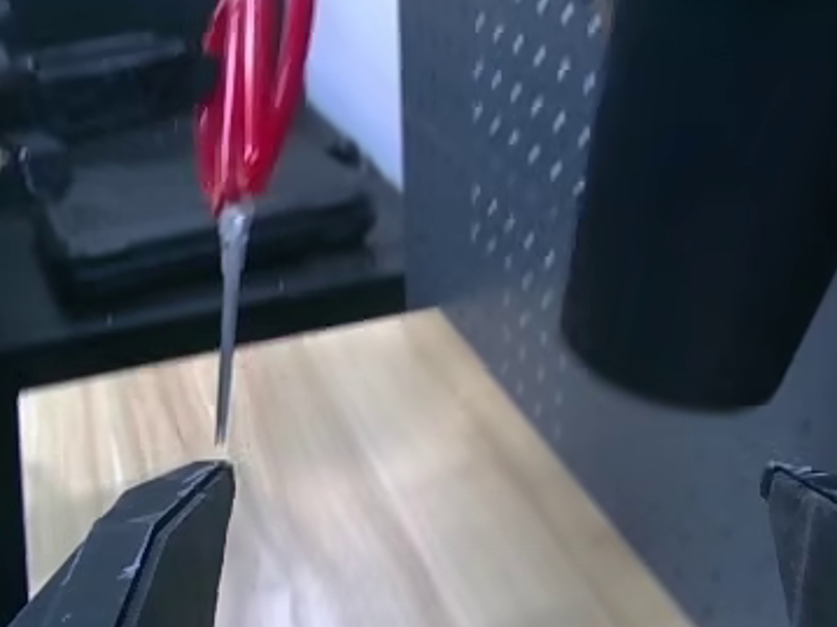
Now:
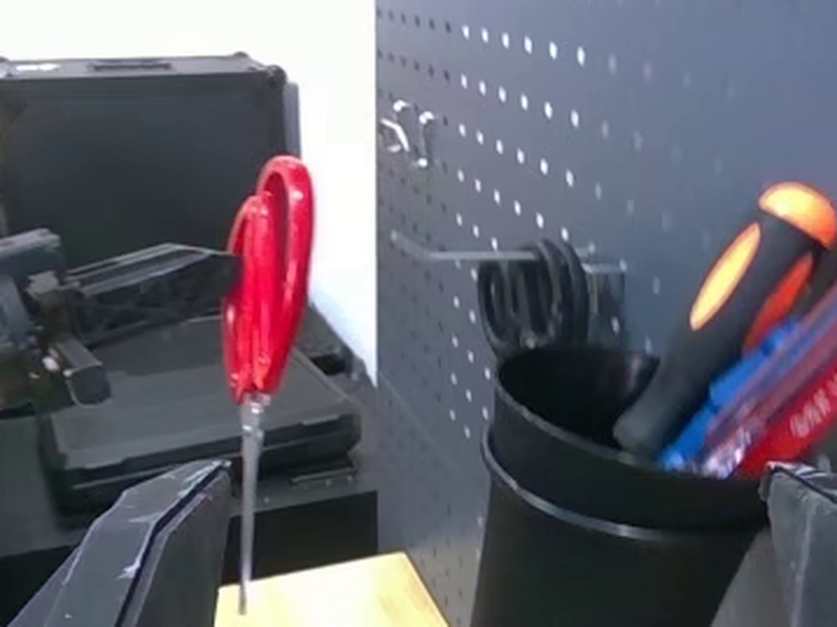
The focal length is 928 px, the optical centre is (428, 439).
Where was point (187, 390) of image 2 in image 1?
[188, 177]
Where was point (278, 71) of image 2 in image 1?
out of view
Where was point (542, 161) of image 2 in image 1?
out of view
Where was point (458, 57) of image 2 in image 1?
out of view
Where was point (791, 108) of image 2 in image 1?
out of view
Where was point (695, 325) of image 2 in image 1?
out of view
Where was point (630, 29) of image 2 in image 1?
out of view
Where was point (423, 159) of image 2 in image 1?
out of view
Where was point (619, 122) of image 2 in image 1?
out of view
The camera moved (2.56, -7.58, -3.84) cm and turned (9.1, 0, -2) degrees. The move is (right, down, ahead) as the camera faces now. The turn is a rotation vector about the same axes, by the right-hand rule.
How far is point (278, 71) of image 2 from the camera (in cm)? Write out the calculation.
Match in image 1: out of view, so can't triangulate
Depth ≈ 143.5 cm
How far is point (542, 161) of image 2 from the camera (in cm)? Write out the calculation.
Match in image 1: out of view, so can't triangulate
Depth ≈ 41.6 cm
